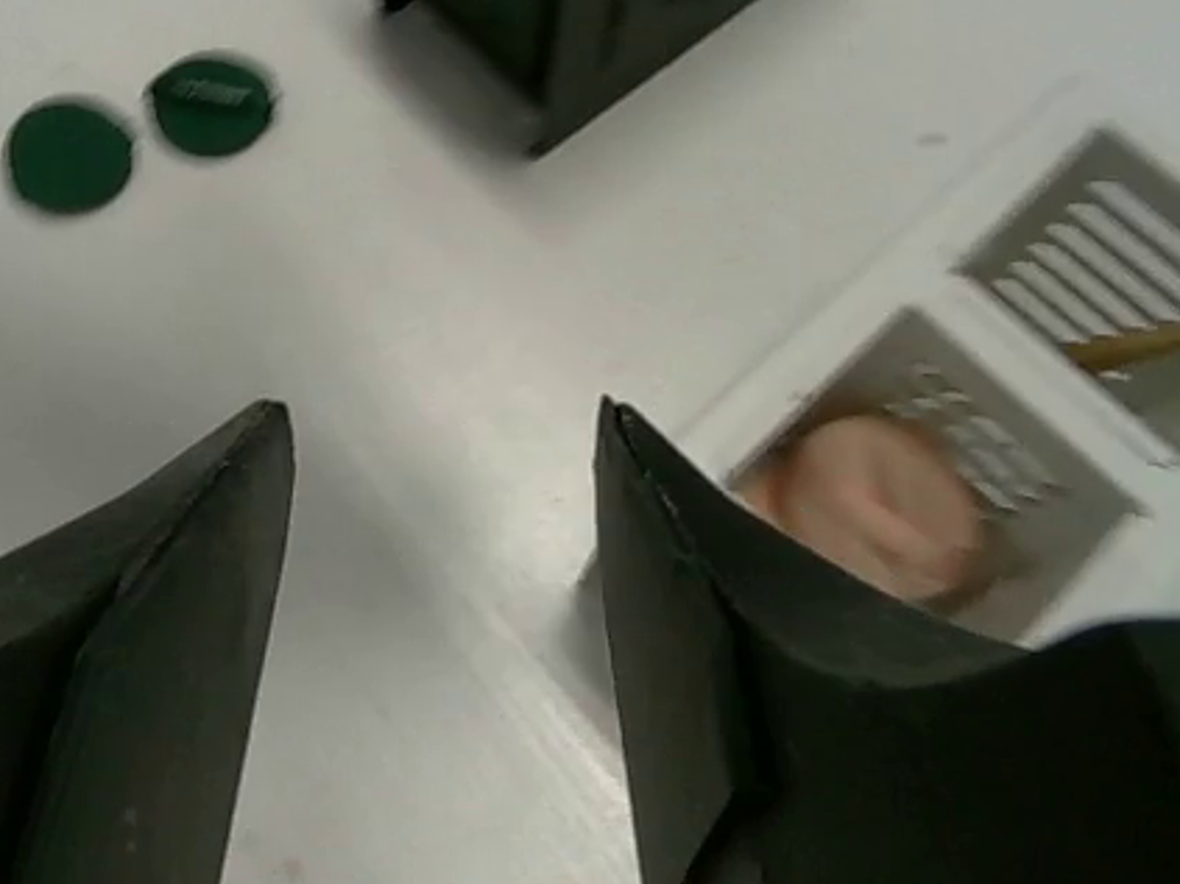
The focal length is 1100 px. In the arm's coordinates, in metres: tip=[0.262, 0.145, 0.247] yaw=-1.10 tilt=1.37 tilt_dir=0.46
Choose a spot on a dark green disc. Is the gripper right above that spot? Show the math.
Dark green disc: at (71, 149)
Spot straight below the gripper: (439, 693)
Gap right in the picture ≈ -0.155 m
Gap up in the picture ≈ 0.208 m
Picture right, in the arm's axes = (cos(yaw), sin(yaw)) = (cos(-1.10), sin(-1.10)) = (0.454, -0.891)
Picture up, in the arm's axes = (-sin(yaw), cos(yaw)) = (0.891, 0.454)
Move = gap right * picture right + gap up * picture up = -0.155 * (0.454, -0.891) + 0.208 * (0.891, 0.454) = (0.115, 0.233) m
Target = tip + move = (0.262, 0.145) + (0.115, 0.233) = (0.377, 0.378) m
Length of the move = sqrt(0.115^2 + 0.233^2) = 0.260 m
Lined up (within 0.02 m)? 0.260 >= 0.02, so no
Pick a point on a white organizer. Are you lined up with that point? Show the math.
White organizer: at (1086, 232)
Spot straight below the gripper: (439, 693)
Gap right in the picture ≈ 0.201 m
Gap up in the picture ≈ 0.128 m
Picture right, in the arm's axes = (cos(yaw), sin(yaw)) = (cos(-1.10), sin(-1.10)) = (0.454, -0.891)
Picture up, in the arm's axes = (-sin(yaw), cos(yaw)) = (0.891, 0.454)
Move = gap right * picture right + gap up * picture up = 0.201 * (0.454, -0.891) + 0.128 * (0.891, 0.454) = (0.205, -0.121) m
Target = tip + move = (0.262, 0.145) + (0.205, -0.121) = (0.467, 0.024) m
Length of the move = sqrt(0.205^2 + (-0.121)^2) = 0.238 m
Lined up (within 0.02 m)? 0.238 >= 0.02, so no
